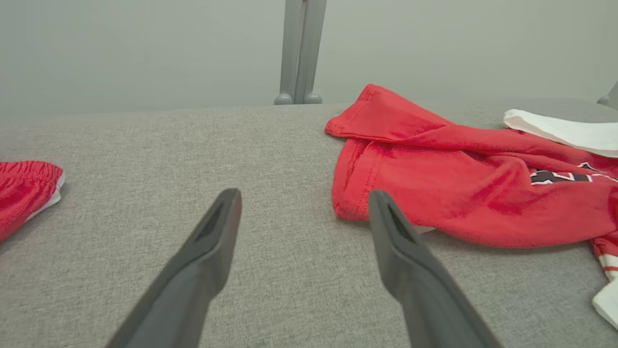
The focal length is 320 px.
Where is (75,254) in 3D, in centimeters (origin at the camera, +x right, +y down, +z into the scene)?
(-14.4, 5.0, 18.6)

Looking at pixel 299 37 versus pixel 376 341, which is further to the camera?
pixel 299 37

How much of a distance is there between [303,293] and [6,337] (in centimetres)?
15.6

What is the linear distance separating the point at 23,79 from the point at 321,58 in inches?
21.36

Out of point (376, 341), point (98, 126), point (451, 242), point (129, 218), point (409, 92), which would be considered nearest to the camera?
point (376, 341)

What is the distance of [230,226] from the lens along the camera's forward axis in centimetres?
8.8

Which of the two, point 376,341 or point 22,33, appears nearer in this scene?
point 376,341

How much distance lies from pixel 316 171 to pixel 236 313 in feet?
0.46

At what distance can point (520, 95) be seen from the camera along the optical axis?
2.854 feet

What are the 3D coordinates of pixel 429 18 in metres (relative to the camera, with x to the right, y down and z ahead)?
(0.245, -0.317, 0.664)

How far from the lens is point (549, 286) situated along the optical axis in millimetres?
217

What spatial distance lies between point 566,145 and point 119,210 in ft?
1.42

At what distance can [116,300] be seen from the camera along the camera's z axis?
169mm

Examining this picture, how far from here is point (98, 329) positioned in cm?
15.6

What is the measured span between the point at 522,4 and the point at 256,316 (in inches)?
33.14

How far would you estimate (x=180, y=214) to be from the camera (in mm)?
221

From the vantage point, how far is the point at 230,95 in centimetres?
64.7

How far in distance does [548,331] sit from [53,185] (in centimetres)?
33.4

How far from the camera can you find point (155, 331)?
59 millimetres

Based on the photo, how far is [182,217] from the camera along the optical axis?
218mm

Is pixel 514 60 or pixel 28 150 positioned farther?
pixel 514 60

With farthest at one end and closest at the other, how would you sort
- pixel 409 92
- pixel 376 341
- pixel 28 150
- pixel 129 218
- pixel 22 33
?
pixel 409 92, pixel 22 33, pixel 28 150, pixel 129 218, pixel 376 341

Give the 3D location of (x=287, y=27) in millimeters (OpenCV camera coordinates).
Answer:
(-41, -272, 600)
